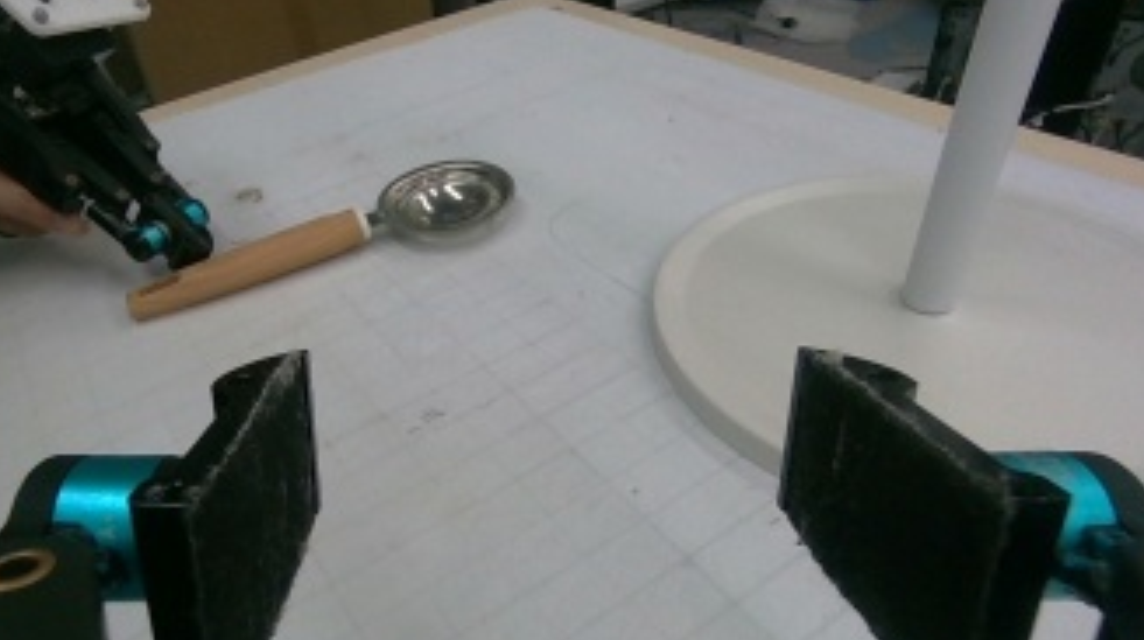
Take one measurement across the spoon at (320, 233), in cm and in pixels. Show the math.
Real size ≈ 18.0 cm
Endpoints: (169, 273), (511, 184)
Size in the image = sqrt((511 - 169)^2 + (273 - 184)^2) = 353 px
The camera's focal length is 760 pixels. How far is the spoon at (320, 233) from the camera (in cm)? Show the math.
Depth = focal length * real size / size in the image = 760 * 18.0 / 353 = 38.8 cm
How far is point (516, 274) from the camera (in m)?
0.361
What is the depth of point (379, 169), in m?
0.467
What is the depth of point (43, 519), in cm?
7.3
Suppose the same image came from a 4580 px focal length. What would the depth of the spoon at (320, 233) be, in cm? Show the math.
Depth = focal length * real size / size in the image = 4580 * 18.0 / 353 = 233.5 cm
